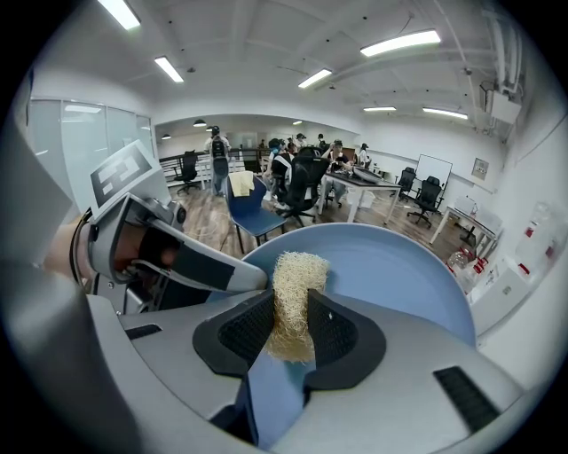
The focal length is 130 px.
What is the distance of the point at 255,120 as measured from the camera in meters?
4.091

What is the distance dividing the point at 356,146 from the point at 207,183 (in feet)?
22.551

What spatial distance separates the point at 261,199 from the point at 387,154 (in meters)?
5.884

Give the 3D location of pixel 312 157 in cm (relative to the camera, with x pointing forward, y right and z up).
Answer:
(132.0, 23.1, 73.5)

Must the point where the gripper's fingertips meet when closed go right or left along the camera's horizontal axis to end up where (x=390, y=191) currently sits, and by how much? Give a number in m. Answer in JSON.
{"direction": "right", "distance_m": 3.776}

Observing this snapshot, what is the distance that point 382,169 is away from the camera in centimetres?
478.6

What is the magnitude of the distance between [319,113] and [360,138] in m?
2.513

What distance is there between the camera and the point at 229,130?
401.9 centimetres

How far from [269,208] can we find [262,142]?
12.091ft

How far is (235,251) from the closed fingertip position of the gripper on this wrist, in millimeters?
1550

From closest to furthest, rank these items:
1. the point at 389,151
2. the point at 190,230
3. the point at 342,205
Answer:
the point at 190,230
the point at 342,205
the point at 389,151

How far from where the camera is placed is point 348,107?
426.7cm

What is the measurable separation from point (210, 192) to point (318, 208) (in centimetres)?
280.6

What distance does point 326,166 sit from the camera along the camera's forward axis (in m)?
1.515

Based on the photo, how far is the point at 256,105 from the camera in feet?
10.762

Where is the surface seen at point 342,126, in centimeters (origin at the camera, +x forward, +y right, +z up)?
(472.1, 217.1, 427.4)

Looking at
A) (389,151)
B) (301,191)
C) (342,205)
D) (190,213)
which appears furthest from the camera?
(389,151)

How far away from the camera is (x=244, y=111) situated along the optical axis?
3275 mm

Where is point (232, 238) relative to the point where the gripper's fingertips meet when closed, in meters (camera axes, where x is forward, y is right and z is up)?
(1.589, -0.765, -0.113)

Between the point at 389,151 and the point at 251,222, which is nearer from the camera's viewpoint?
the point at 251,222

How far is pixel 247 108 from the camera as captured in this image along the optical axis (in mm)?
3257

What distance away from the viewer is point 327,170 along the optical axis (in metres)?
2.009

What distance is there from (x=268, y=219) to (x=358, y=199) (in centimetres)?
112.4

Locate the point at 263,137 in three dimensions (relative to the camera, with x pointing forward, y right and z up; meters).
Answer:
(4.613, -1.087, 3.463)

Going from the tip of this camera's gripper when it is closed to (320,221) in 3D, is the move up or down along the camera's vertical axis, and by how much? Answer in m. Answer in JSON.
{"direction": "up", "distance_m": 0.142}

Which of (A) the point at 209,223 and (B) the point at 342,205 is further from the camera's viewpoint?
(B) the point at 342,205

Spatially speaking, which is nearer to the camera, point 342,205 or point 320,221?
point 320,221
